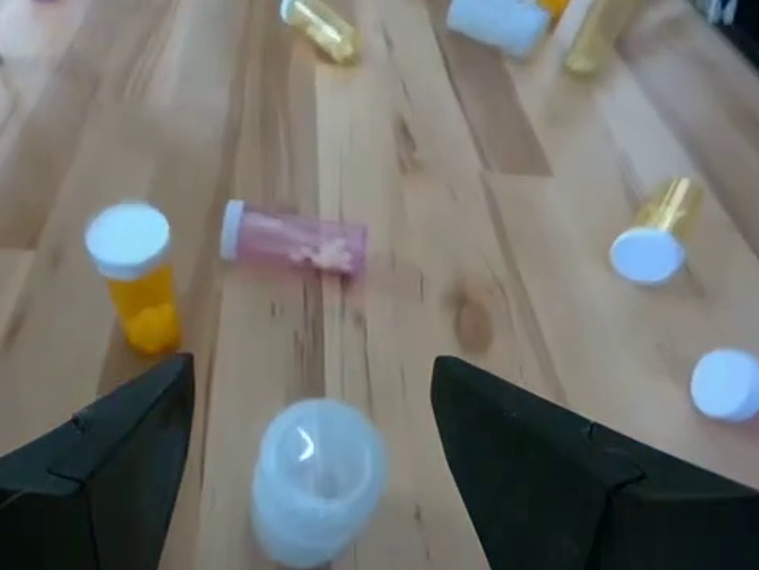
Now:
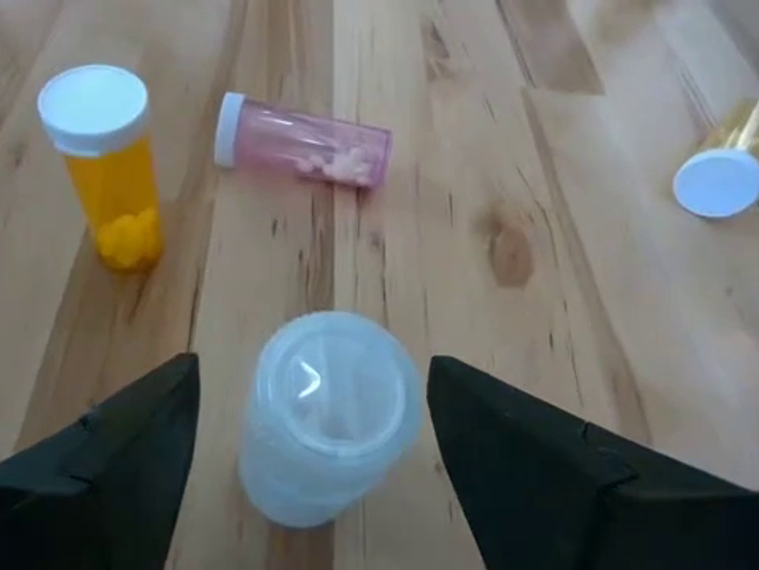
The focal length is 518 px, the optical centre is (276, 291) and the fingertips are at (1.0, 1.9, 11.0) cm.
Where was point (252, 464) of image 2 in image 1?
[261, 520]
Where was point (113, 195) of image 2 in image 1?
[142, 303]
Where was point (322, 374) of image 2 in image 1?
[315, 442]
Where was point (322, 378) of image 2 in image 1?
[315, 445]
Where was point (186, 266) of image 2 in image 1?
[201, 348]
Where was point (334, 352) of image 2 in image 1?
[324, 425]
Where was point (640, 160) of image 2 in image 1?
[583, 234]
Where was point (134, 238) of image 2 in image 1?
[156, 329]
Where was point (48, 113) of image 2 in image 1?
[93, 247]
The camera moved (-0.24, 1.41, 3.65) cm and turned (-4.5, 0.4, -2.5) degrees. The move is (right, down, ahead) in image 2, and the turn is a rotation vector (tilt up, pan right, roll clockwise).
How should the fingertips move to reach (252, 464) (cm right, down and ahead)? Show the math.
In image 1: (261, 520)
Lens distortion: small
Corrected for the turn = (261, 520) rotated by (4.5, -0.4, 2.5) degrees = (249, 472)
Disparity in y = 472 - 464 = 8 px, too small to triangulate
Estimated depth ≈ 12.3 cm
Right of the camera = (x - centre x) * depth / focal length = (252 - 276) * 12.3 / 518 = -0.6 cm
Down from the camera = (y - centre y) * depth / focal length = (464 - 291) * 12.3 / 518 = 4.1 cm
Offset = (right, down, depth) - fingertips = (-0.6, 4.1, 12.3) - (1.0, 1.9, 11.0) = (-1.6, 2.2, 1.3) cm
Between the fingers? no
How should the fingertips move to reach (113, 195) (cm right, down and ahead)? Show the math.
In image 1: (142, 303)
Lens distortion: small
Corrected for the turn = (142, 303) rotated by (4.5, -0.4, 2.5) degrees = (138, 256)
Disparity in y = 256 - 195 = 61 px
Pixels from centre = 256 - 291 = -35 px
Depth = (focal length * move down - pixels from centre * move ahead) / disparity = (518 * 1.41 - (-35) * 3.65) / 61 = (730.38 - (-127.75)) / 61 = 858.13 / 61 = 14.1 cm
Right of the camera = (x - centre x) * depth / focal length = (113 - 276) * 14.1 / 518 = -4.4 cm
Down from the camera = (y - centre y) * depth / focal length = (195 - 291) * 14.1 / 518 = -2.6 cm
Offset = (right, down, depth) - fingertips = (-4.4, -2.6, 14.1) - (1.0, 1.9, 11.0) = (-5.4, -4.5, 3.1) cm
Between the fingers? no
